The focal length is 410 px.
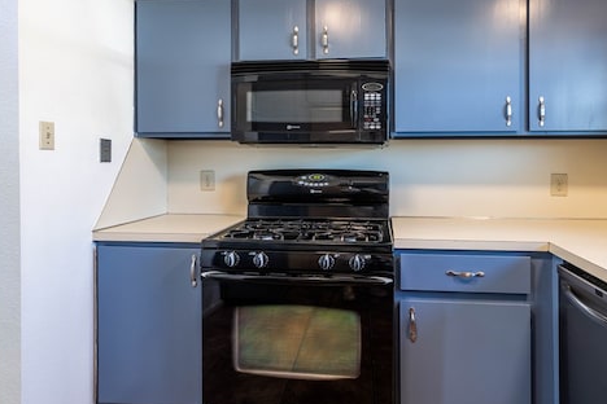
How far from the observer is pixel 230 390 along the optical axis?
170 centimetres

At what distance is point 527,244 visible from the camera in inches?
59.8

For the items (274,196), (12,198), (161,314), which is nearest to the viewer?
(12,198)

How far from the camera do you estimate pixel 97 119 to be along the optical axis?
189 centimetres

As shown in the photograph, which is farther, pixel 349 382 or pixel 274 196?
pixel 274 196

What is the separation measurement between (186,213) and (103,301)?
0.72m

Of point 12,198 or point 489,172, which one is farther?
point 489,172

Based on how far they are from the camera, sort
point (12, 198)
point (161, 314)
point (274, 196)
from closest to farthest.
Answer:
point (12, 198), point (161, 314), point (274, 196)

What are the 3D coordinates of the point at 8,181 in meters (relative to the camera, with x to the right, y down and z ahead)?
(-1.01, -0.07, 1.50)

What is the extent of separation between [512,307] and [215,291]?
1175 millimetres

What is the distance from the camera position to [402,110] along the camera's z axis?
1.89 metres

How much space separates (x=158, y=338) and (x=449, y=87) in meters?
1.73

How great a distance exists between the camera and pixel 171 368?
1.85 meters

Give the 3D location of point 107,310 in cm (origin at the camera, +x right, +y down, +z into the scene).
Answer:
(-86, 48, 190)

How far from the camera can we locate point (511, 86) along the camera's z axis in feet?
5.86

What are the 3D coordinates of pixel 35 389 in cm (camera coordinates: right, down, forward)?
(-97, 68, 160)

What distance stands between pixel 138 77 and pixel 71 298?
1099 mm

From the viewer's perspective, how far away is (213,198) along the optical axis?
2445 mm

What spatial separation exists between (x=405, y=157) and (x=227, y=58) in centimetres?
106

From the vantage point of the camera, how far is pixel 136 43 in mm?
2113

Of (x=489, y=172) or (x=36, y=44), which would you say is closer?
(x=36, y=44)

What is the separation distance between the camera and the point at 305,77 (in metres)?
1.85

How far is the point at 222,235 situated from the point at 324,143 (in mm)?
629
